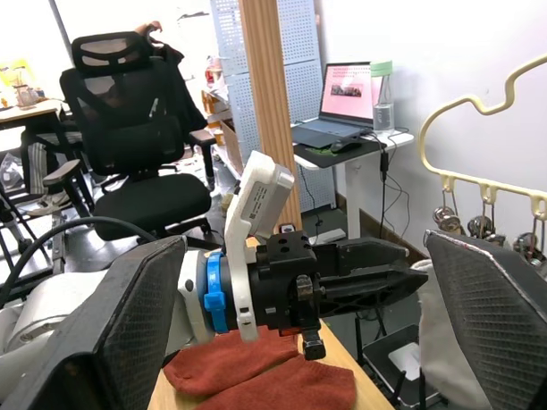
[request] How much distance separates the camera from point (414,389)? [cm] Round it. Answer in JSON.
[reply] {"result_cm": 91}
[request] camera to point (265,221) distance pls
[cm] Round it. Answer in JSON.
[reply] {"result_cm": 22}
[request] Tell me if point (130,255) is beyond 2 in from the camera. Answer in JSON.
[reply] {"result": true}
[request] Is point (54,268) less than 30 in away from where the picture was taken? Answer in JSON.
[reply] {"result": false}
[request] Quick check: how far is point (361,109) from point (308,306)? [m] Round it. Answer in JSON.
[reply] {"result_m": 1.24}
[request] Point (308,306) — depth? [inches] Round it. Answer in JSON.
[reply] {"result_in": 9}
